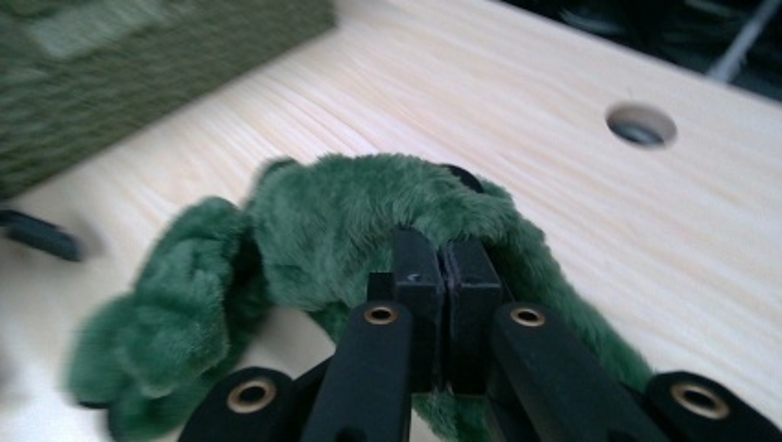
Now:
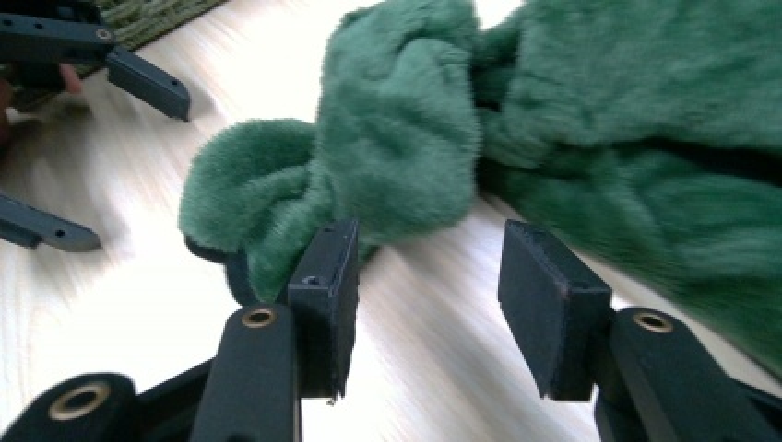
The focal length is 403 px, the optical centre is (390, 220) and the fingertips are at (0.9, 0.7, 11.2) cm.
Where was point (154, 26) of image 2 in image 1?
[54, 168]
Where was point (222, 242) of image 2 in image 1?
[100, 395]
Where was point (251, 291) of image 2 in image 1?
[122, 431]
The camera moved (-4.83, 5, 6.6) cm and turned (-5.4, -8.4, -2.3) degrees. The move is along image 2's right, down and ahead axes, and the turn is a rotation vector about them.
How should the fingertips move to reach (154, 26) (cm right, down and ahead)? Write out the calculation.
Match in image 1: (54, 168)
Lens distortion: small
Without the rotation = (54, 168) rotated by (5.4, 8.4, 2.3) degrees = (142, 125)
Disparity in y = 125 - 26 = 99 px
Pixels from centre = 125 - 220 = -95 px
Depth = (focal length · move down - pixels from centre · move ahead) / disparity = (403 · 5 - (-95) · 6.6) / 99 = (2015 - (-627)) / 99 = 2642 / 99 = 26.7 cm
Right of the camera ≈ -15.8 cm
Down from the camera ≈ -13.1 cm
From the fingertips = (right, down, depth) - fingertips = (-15.8, -13.1, 26.7) - (0.9, 0.7, 11.2) = (-16.7, -13.8, 15.5) cm
Would the fingertips close on that exact spot? no
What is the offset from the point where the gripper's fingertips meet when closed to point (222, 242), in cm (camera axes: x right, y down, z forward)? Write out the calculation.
Match in image 1: (100, 395)
Lens distortion: small
Without the rotation = (100, 395) rotated by (5.4, 8.4, 2.3) degrees = (184, 330)
Disparity in y = 330 - 242 = 88 px
Pixels from centre = 330 - 220 = 110 px
Depth = (focal length · move down - pixels from centre · move ahead) / disparity = (403 · 5 - 110 · 6.6) / 88 = (2015 - 726) / 88 = 1289 / 88 = 14.6 cm
Right of the camera = (x - centre x) · depth / focal length = (222 - 390) · 14.6 / 403 = -6.1 cm
Down from the camera = (y - centre y) · depth / focal length = (242 - 220) · 14.6 / 403 = 0.8 cm
From the fingertips = (right, down, depth) - fingertips = (-6.1, 0.8, 14.6) - (0.9, 0.7, 11.2) = (-7.0, 0.1, 3.4) cm
Would the fingertips close on that exact spot? no
